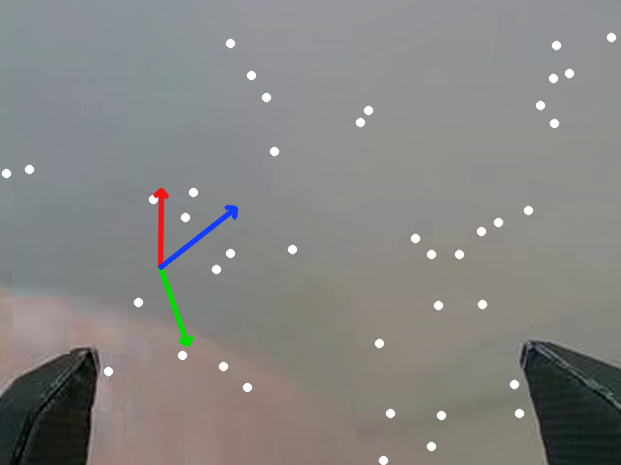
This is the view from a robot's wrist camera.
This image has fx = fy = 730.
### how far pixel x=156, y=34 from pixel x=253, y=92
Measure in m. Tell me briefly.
About 0.133 m, straight-line.

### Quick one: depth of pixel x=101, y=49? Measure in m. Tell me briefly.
0.859 m.

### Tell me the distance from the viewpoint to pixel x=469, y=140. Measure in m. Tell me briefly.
Somewhere near 0.880 m.

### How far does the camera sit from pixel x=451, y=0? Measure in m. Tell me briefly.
0.850 m from the camera.

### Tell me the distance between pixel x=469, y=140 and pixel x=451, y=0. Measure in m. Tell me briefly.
Somewhere around 0.160 m.

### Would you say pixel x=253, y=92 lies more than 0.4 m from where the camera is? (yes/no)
Yes

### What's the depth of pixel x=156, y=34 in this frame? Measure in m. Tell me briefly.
Approximately 0.855 m.

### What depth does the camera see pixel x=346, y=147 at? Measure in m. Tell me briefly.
0.883 m, roughly.

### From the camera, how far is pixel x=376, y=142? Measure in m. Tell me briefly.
Around 0.881 m.

